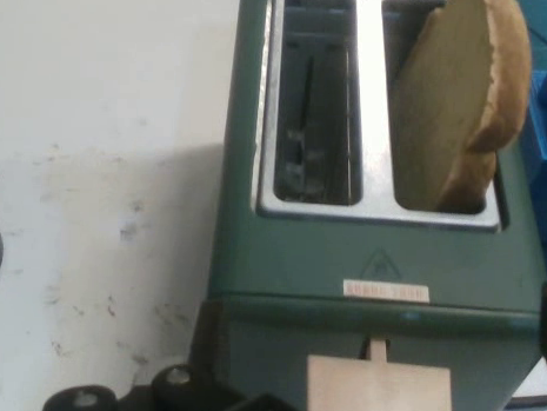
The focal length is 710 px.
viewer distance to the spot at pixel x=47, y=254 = 17 inches
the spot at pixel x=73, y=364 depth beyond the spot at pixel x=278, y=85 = 3 inches
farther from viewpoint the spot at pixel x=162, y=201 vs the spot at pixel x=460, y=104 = the spot at pixel x=162, y=201
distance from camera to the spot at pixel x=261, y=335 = 10 inches
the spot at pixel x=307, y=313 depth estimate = 10 inches
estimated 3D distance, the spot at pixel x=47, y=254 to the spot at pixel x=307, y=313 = 9 inches
